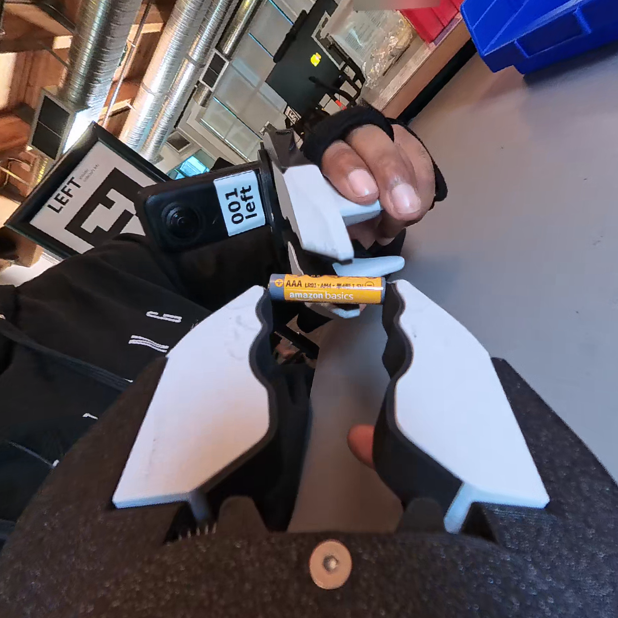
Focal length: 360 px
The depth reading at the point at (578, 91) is 28.8 cm.
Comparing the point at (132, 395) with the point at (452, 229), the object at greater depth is the point at (452, 229).
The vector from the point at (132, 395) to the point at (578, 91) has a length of 39.1 cm.
